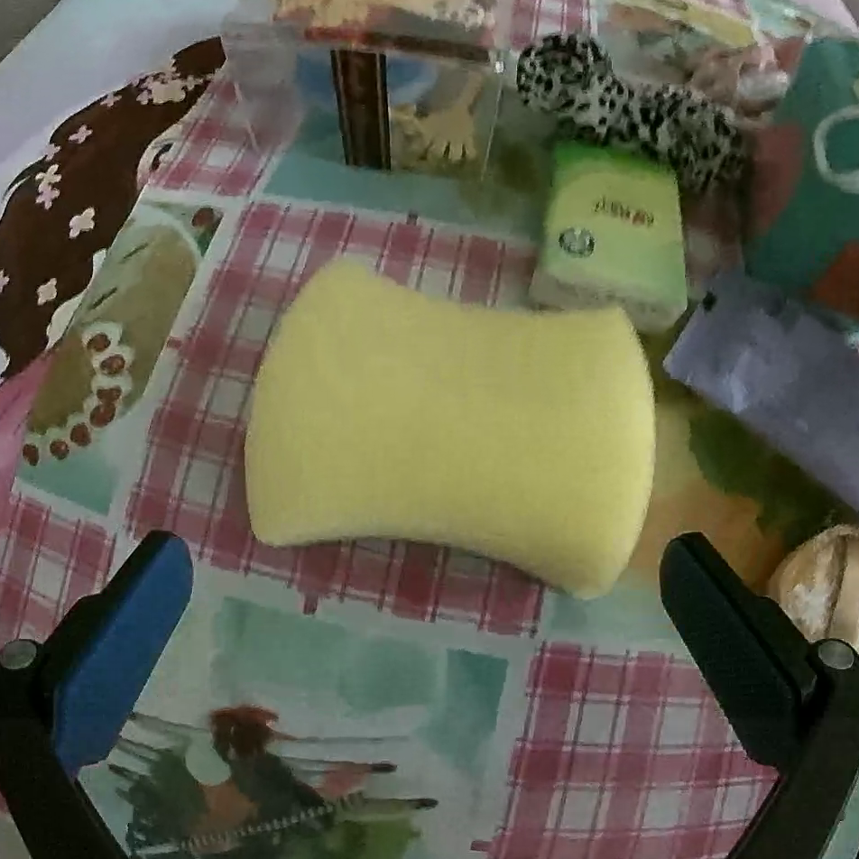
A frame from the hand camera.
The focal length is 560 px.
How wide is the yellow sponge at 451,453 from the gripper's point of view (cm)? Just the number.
5.9
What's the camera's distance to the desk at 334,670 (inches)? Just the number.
5.1
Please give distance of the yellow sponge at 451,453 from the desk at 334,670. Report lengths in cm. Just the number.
6.7
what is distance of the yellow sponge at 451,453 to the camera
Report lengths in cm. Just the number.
12.4
